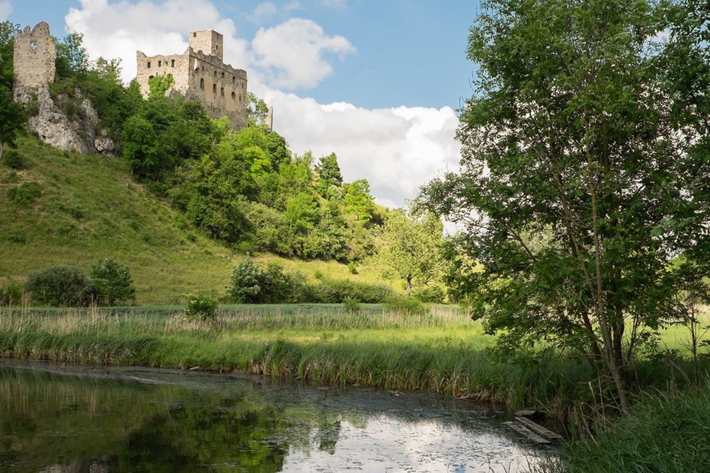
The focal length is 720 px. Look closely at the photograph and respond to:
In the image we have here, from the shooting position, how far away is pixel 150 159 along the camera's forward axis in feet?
230

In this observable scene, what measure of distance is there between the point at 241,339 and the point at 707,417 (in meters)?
14.9

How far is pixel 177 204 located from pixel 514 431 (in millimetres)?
59471

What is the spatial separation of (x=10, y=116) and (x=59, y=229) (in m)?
14.4

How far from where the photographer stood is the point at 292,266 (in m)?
62.9

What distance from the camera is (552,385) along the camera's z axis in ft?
43.5

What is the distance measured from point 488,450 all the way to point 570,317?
8.77 feet

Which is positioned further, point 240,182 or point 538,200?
point 240,182

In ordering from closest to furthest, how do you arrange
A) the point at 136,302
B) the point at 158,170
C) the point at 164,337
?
the point at 164,337, the point at 136,302, the point at 158,170

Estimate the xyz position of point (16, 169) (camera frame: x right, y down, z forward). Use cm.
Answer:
(-2790, -551, 5764)

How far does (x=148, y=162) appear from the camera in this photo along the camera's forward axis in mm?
70139

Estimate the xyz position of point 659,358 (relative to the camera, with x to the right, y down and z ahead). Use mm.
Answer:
(4481, 1809, 10889)

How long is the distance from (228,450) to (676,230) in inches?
264

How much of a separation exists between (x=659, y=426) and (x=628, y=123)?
4279 millimetres

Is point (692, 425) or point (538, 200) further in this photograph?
point (538, 200)

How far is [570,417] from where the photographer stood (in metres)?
12.0

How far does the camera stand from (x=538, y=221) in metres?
11.0

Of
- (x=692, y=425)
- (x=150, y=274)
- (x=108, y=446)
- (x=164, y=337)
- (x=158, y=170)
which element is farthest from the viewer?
(x=158, y=170)

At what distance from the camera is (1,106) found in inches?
2302

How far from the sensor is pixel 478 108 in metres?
10.5

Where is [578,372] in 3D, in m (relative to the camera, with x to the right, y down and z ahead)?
(3.99, 2.45, 13.12)

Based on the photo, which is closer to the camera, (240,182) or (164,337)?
(164,337)

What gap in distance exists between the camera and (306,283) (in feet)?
151
